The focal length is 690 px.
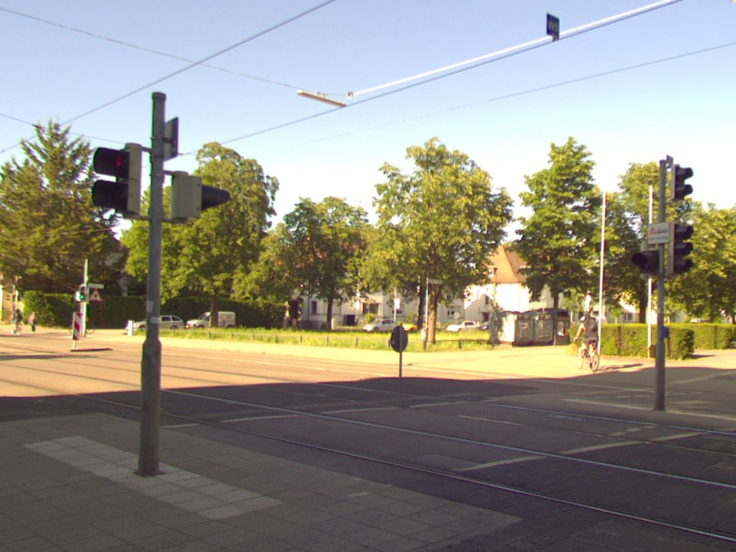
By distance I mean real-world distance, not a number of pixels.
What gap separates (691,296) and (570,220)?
1156cm

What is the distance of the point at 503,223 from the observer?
29.5 meters

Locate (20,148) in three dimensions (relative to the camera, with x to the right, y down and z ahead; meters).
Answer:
(-29.59, -10.64, 61.55)

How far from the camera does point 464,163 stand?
32268 millimetres

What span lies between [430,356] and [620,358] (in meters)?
7.24

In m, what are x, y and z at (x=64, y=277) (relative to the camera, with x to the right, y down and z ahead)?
(-26.00, 0.14, 61.43)

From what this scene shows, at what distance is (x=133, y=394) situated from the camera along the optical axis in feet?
39.1

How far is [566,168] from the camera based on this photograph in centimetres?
3558

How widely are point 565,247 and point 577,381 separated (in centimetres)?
1712

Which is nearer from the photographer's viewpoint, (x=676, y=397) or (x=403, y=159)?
(x=676, y=397)

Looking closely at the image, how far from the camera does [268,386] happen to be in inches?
535

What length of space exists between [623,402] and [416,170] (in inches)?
795

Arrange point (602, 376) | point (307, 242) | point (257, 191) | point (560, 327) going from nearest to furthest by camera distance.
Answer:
point (602, 376)
point (560, 327)
point (257, 191)
point (307, 242)

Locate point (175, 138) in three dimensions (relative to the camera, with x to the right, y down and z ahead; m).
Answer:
(-1.66, -1.16, 6.15)

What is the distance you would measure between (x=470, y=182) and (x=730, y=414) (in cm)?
2137

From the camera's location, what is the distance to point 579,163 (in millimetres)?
36159

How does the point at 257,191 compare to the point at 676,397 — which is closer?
the point at 676,397

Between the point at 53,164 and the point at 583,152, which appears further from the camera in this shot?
the point at 53,164

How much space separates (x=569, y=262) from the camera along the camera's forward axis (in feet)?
112

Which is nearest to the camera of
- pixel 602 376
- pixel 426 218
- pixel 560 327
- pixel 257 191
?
pixel 602 376

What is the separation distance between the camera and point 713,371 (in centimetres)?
2010

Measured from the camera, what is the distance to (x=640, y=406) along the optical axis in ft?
38.8

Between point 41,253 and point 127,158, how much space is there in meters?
57.2
